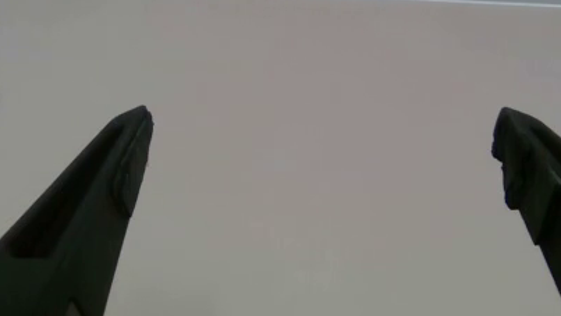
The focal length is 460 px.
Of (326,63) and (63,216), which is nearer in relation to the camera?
(63,216)

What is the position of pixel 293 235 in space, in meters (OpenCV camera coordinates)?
(0.010, 0.061, 0.356)

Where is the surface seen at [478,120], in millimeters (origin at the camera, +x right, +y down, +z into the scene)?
(194, -37, 435)

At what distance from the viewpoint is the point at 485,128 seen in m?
0.428

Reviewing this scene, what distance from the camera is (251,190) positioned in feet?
1.269

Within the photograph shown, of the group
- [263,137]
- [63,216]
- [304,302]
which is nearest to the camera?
[63,216]

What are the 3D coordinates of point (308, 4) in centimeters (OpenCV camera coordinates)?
(3.8, -20.5, 59.6)

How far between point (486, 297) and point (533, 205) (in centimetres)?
25.2

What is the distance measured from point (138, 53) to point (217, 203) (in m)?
0.252

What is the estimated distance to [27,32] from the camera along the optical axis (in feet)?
1.908

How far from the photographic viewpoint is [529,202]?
100 mm

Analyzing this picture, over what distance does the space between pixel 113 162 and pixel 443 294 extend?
0.939 feet

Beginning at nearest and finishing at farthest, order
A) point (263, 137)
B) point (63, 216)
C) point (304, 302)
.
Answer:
point (63, 216) → point (304, 302) → point (263, 137)

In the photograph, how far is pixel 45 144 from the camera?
43.5cm

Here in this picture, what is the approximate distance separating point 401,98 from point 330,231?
18.0cm

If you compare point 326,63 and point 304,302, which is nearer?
point 304,302

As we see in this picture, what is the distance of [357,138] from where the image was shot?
425mm

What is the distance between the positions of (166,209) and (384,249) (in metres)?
0.178

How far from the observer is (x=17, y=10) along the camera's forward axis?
624 millimetres

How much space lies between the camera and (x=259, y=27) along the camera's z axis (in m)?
0.562

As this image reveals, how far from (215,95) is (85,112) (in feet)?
0.432

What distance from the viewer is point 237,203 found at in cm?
37.8

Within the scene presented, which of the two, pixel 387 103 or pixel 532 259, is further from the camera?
pixel 387 103
